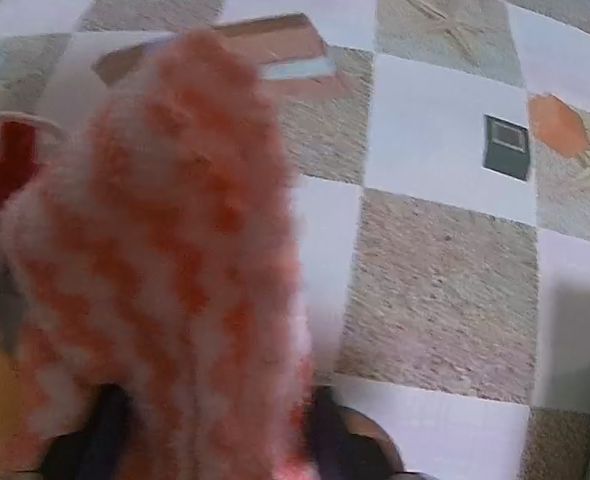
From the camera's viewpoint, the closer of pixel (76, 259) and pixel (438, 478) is pixel (76, 259).
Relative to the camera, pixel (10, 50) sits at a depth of 7.0 inches.
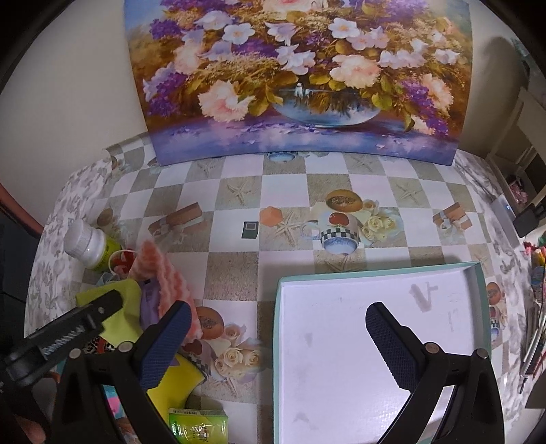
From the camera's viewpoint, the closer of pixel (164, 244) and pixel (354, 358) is pixel (354, 358).
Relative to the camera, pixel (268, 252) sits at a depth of 9.9 inches.
